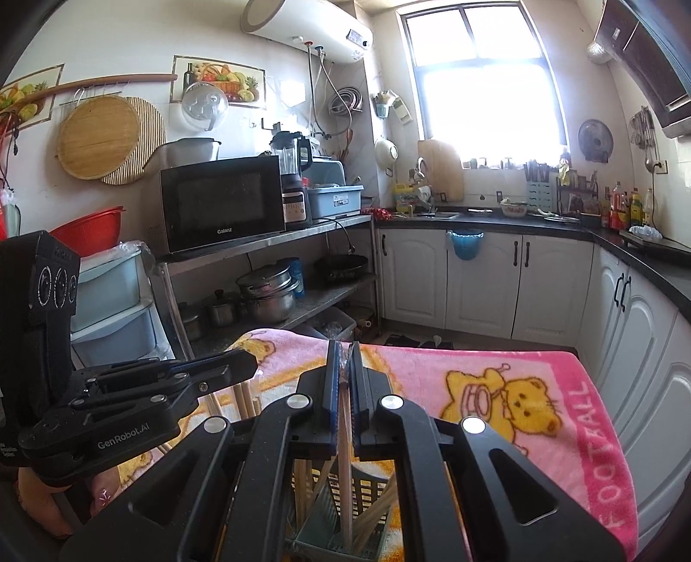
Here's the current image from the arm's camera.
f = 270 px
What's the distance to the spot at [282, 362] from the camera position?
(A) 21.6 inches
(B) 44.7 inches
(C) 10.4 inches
(A) 21.6 inches
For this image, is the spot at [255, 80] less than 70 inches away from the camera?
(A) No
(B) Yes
(B) Yes
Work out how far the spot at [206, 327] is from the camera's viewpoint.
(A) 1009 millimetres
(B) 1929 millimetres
(A) 1009 millimetres
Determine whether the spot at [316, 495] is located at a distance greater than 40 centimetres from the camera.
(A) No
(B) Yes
(A) No
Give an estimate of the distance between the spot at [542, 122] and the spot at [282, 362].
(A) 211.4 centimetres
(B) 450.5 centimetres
(A) 211.4 centimetres
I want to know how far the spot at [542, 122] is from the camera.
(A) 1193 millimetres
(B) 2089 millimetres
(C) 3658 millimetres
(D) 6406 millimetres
(A) 1193 millimetres
